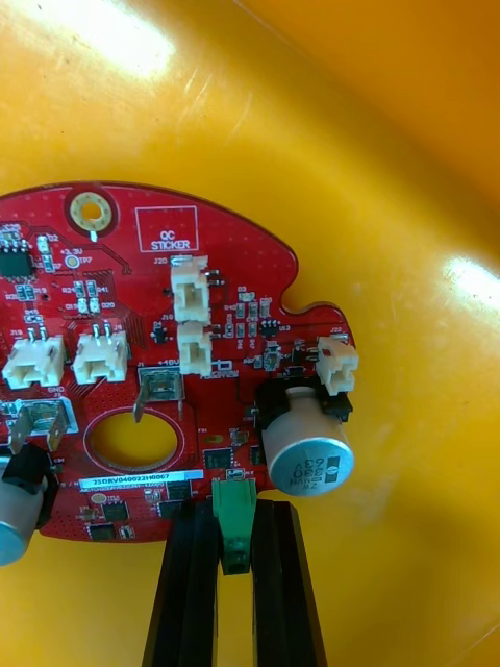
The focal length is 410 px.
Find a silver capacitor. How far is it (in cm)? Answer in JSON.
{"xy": [306, 460], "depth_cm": 8.1}
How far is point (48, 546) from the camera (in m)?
0.112
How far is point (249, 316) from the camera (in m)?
0.083
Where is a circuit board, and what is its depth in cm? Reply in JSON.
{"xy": [156, 301], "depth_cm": 7.9}
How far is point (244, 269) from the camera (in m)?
0.078
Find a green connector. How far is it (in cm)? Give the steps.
Location: (234, 510)
Opposite edges: (234, 471), (234, 574)
Size in pixels = 574 - 471 = 103 px
Physical size ~ 2.4 cm
Distance = focal length * physical size / size in pixels = 410 * 2.4 / 103 = 9.6 cm
